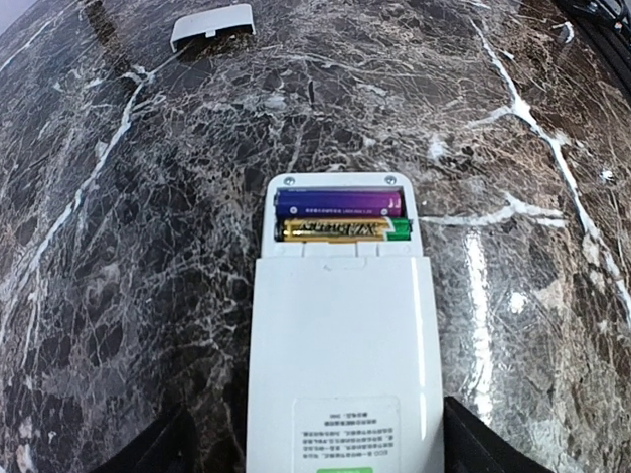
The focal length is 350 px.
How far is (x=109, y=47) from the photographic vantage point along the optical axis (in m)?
0.207

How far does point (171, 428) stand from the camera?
7.6 centimetres

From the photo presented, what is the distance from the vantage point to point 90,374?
0.104 m

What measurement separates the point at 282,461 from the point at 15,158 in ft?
0.755

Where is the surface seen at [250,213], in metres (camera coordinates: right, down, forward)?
(-0.025, -0.009, 0.132)

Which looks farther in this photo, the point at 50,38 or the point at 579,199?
the point at 50,38

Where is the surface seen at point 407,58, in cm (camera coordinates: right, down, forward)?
(5.3, -10.2, 17.6)

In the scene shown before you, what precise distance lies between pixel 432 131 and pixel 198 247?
0.114 m

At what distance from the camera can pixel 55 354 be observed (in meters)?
0.107

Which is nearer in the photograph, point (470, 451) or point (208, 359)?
point (470, 451)

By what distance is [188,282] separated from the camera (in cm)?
12.0

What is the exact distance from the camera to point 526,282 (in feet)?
0.377

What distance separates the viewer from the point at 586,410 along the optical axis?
90mm

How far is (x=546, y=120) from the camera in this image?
15.4 cm

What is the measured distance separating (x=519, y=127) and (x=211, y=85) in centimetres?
16.5

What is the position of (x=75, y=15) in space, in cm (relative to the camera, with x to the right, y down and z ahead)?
(-26.0, -24.3, 25.9)

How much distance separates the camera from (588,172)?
0.138 m

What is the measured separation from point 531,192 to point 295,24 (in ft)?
0.571

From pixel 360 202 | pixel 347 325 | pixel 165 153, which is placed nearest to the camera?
pixel 347 325

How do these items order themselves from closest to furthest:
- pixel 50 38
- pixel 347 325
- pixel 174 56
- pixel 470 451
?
1. pixel 470 451
2. pixel 347 325
3. pixel 174 56
4. pixel 50 38

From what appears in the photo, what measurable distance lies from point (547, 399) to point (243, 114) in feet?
0.584

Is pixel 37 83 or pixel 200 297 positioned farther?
pixel 37 83
